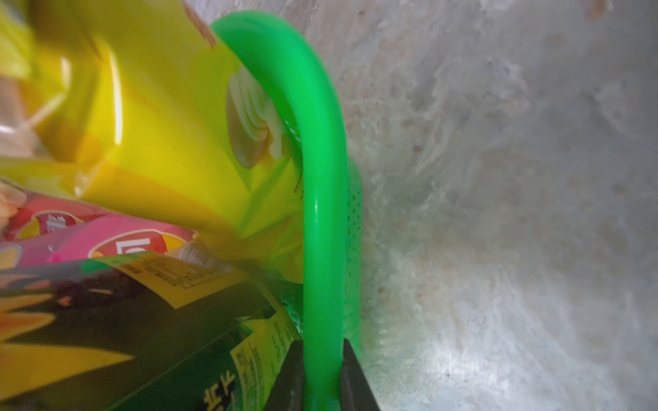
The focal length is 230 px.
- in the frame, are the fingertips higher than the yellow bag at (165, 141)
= no
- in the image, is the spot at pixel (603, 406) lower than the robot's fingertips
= yes
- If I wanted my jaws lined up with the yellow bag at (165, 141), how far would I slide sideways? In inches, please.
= left 1.6
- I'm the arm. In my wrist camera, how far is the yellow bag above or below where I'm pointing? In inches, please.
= up 3.1
